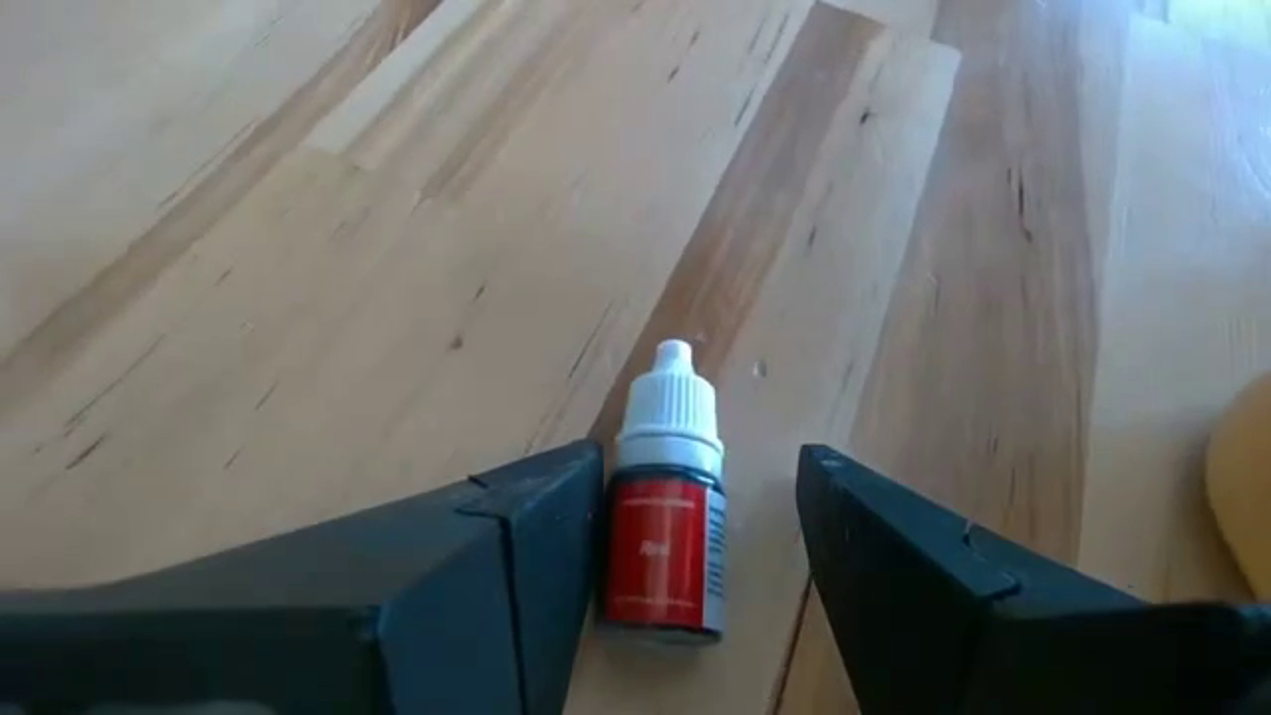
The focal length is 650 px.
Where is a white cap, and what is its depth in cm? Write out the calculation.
Position in the image: (668, 435)
Edges: (627, 402), (712, 410)
Size in the image = √((712 - 627)² + (410 - 402)²) = 85 px
Physical size ≈ 1.4 cm
Depth = focal length × physical size / size in the image = 650 × 1.4 / 85 = 10.7 cm
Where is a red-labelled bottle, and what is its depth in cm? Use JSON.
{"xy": [664, 572], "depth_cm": 9.1}
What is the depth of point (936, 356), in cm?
13.0
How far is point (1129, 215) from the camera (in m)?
0.154
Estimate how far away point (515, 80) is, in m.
0.155
